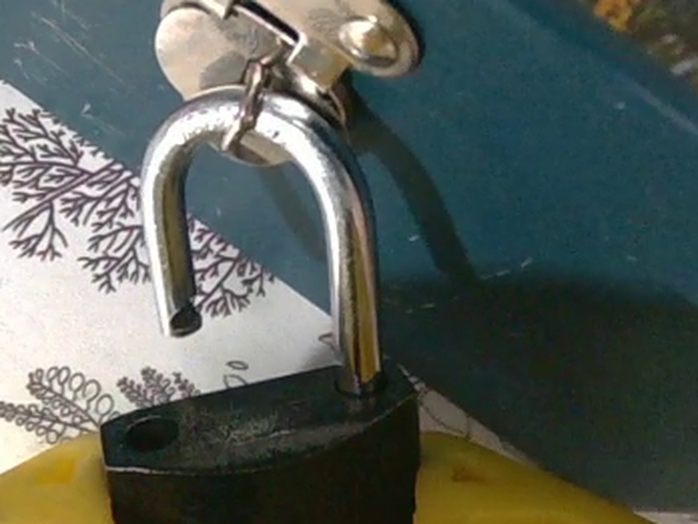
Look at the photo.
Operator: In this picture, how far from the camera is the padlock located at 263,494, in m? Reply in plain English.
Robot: The range from the camera to the padlock located at 263,494 is 0.071 metres.
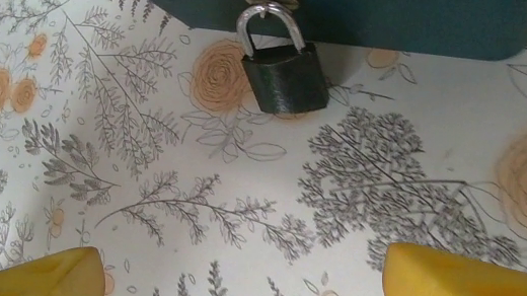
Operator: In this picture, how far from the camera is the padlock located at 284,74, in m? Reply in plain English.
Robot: The range from the camera to the padlock located at 284,74 is 0.159 metres.
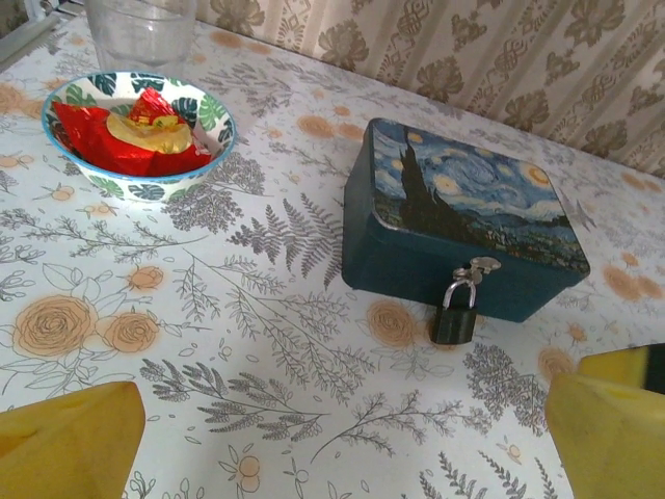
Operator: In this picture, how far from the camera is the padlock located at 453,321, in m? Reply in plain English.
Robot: The range from the camera to the padlock located at 453,321 is 0.291 metres.
